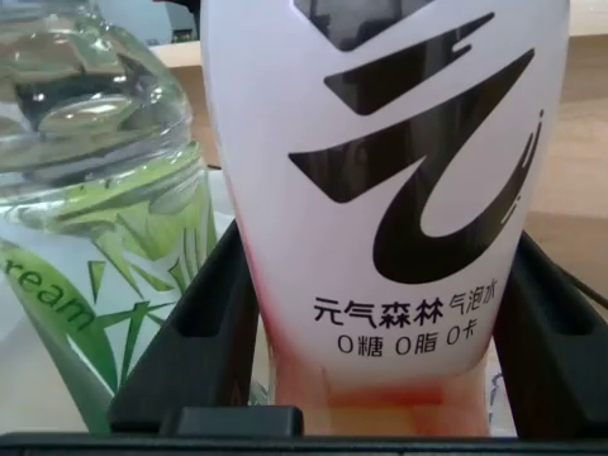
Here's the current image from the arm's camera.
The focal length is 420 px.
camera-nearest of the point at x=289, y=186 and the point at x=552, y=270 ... The point at x=289, y=186
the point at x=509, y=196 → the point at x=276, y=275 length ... 0.044 m
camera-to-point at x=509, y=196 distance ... 0.068 m
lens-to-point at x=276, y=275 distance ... 0.078 m
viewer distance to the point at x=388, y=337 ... 0.078 m
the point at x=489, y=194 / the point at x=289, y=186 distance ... 0.033 m
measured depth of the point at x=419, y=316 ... 0.075 m
